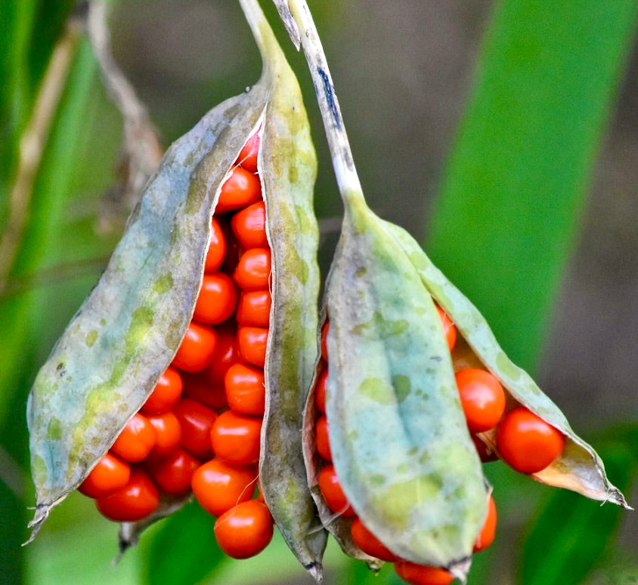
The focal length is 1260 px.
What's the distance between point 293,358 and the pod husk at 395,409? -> Around 0.021 m.
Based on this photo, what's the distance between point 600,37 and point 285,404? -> It comes to 0.085 m.
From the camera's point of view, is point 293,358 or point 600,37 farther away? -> Point 600,37 lies farther out.
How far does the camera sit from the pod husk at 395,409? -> 0.168 m.
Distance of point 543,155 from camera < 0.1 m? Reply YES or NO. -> NO
